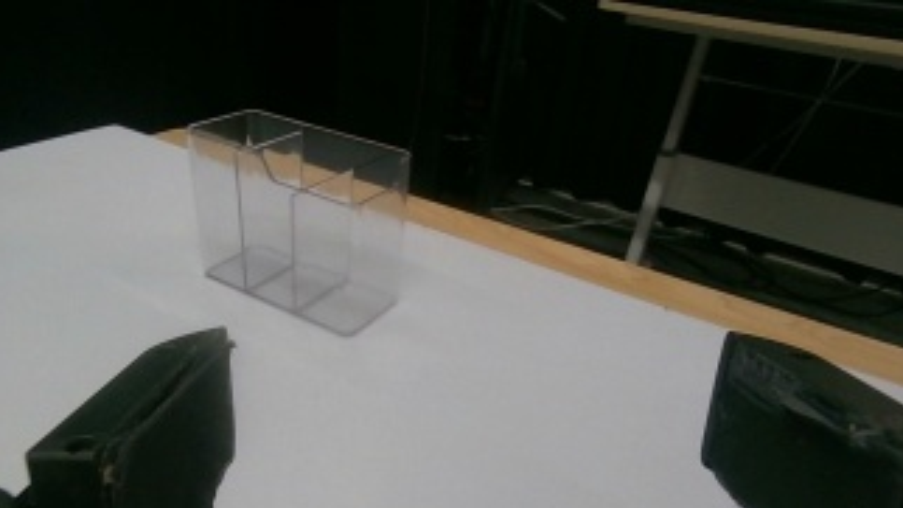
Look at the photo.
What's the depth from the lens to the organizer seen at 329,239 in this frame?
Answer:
Approximately 341 millimeters
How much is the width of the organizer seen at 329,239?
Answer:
Approximately 135 millimeters
